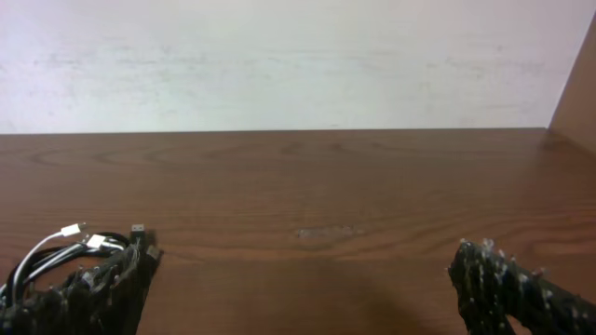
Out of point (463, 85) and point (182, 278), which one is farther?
point (463, 85)

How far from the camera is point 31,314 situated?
0.058 m

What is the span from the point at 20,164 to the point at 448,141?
76.4cm

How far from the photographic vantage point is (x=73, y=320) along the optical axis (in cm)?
6.4

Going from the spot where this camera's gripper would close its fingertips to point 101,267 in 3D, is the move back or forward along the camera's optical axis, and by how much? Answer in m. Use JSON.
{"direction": "back", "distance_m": 0.018}

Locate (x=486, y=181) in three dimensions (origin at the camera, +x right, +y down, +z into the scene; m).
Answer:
(0.293, 0.024, 0.460)

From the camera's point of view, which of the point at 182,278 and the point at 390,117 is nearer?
the point at 182,278

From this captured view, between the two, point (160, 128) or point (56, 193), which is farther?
point (160, 128)

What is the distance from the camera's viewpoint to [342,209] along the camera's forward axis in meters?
0.401

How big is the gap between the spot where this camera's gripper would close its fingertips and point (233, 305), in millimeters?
215

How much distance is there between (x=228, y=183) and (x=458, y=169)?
36.8 cm

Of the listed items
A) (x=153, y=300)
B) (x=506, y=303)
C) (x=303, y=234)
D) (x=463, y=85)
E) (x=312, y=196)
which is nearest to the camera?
(x=506, y=303)

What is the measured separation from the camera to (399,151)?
1.789ft

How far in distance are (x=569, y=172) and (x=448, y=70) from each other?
0.262 metres

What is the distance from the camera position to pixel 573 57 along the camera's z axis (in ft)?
1.880

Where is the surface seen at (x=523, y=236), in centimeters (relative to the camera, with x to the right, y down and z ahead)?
(27.2, 8.4, 35.6)

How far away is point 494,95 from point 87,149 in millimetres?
794

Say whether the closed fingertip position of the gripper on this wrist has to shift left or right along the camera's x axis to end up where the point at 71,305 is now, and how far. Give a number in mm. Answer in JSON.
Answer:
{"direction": "left", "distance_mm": 47}

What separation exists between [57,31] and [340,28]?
498 millimetres

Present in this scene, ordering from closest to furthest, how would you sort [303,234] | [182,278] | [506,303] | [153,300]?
[506,303]
[153,300]
[182,278]
[303,234]

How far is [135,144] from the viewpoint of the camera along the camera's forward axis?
1.861 ft

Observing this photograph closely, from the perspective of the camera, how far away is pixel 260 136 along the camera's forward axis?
60.1cm

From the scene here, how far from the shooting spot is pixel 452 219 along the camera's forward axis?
0.384 m

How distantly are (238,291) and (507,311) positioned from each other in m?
0.259

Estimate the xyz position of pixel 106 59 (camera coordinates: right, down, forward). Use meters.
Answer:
(-0.345, -0.196, 0.549)

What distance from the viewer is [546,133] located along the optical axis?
2.019ft

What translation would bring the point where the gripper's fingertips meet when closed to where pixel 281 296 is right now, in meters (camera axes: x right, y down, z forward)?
(-0.013, 0.090, 0.193)
